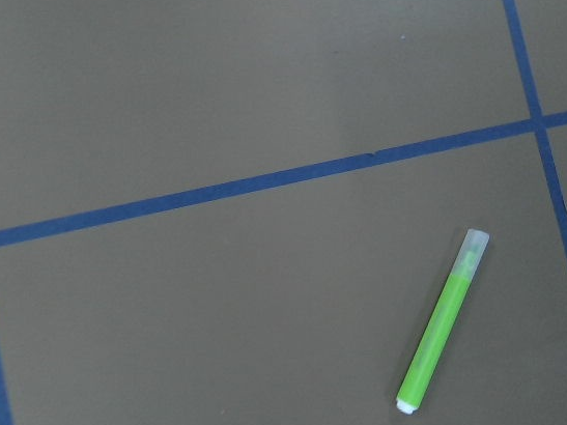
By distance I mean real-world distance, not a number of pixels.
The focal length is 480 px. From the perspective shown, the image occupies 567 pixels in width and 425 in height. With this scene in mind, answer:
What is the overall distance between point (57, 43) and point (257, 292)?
0.21 meters

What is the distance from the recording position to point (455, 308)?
1.092ft

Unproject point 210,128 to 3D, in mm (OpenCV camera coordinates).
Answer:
(-50, -58, 333)

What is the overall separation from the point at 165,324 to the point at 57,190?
0.11 metres

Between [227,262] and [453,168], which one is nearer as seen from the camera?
[227,262]

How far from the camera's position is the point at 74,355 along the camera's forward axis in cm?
30.8

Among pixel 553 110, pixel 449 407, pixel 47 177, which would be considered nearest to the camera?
pixel 47 177

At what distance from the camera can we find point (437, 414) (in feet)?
1.10

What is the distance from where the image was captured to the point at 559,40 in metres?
0.38

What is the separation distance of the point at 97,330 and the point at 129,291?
0.03 meters

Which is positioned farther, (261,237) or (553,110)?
(553,110)

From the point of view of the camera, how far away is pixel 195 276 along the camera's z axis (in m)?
0.32

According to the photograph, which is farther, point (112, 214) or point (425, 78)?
point (425, 78)

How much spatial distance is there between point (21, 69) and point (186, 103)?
0.11m

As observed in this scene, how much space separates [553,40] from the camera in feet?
1.24

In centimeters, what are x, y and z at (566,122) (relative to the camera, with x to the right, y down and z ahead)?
(22.0, -7.0, 37.2)

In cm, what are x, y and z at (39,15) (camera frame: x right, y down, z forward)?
(-16.2, -13.1, 32.5)

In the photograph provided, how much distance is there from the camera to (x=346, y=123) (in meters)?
0.35

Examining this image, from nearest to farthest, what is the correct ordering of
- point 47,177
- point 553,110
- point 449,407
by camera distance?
point 47,177 → point 449,407 → point 553,110

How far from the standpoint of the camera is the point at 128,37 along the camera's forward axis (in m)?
0.33

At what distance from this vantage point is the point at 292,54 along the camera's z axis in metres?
0.35

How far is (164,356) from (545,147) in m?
0.32

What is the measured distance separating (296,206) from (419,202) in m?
0.09
